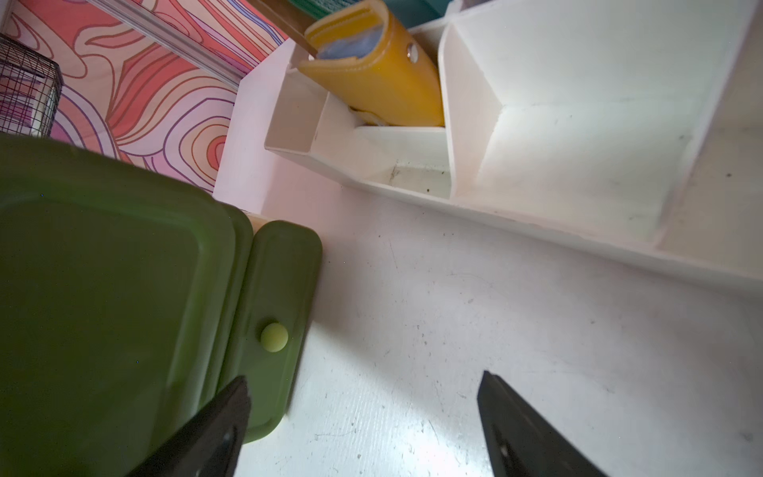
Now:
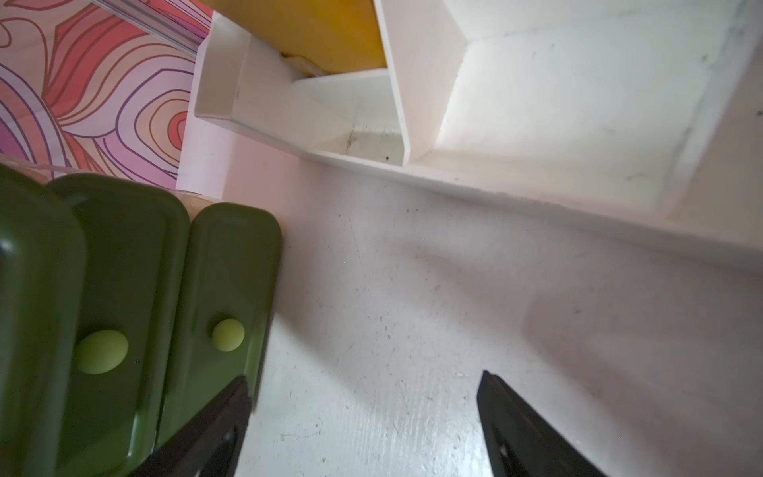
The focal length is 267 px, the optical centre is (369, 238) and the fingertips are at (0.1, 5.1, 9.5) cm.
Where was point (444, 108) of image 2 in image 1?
[482, 156]
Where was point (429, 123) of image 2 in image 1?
[471, 167]
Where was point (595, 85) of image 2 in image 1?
[603, 148]
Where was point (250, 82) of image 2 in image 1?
[324, 128]
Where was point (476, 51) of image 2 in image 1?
[509, 114]
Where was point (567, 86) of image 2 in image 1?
[582, 147]
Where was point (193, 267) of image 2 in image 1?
[252, 275]
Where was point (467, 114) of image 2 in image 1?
[501, 161]
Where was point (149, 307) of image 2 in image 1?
[214, 307]
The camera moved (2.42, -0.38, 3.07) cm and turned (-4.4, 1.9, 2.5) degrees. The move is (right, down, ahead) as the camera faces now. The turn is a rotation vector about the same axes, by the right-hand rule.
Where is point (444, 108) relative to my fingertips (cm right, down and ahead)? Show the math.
In image 1: (482, 156)
Lens distortion: small
Without the rotation = (482, 156) rotated by (4.4, -1.9, -2.5) degrees = (470, 129)
Shift in x = 470 - 444 = 26 px
Pixels from centre = 470 - 369 = 101 px
Depth = (focal length × move right - pixels from centre × move ahead) / shift = (267 × 2.42 - 101 × 3.07) / 26 = (646.14 - 310.07) / 26 = 336.07 / 26 = 12.9 cm
Right of the camera ≈ 3.7 cm
Down from the camera ≈ -5.8 cm
From the fingertips = (right, down, depth) - fingertips = (3.7, -5.8, 12.9) - (0.1, 5.1, 9.5) = (3.6, -10.9, 3.4) cm
Would the fingertips close on that exact spot? no
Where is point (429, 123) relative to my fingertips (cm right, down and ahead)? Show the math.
In image 1: (471, 167)
Lens distortion: small
Without the rotation = (471, 167) rotated by (4.4, -1.9, -2.5) degrees = (460, 141)
Shift in x = 460 - 429 = 31 px
Pixels from centre = 460 - 369 = 91 px
Depth = (focal length × move right - pixels from centre × move ahead) / shift = (267 × 2.42 - 91 × 3.07) / 31 = (646.14 - 279.37) / 31 = 366.77 / 31 = 11.8 cm
Right of the camera ≈ 2.7 cm
Down from the camera ≈ -4.7 cm
From the fingertips = (right, down, depth) - fingertips = (2.7, -4.7, 11.8) - (0.1, 5.1, 9.5) = (2.6, -9.8, 2.3) cm
Would the fingertips close on that exact spot? no
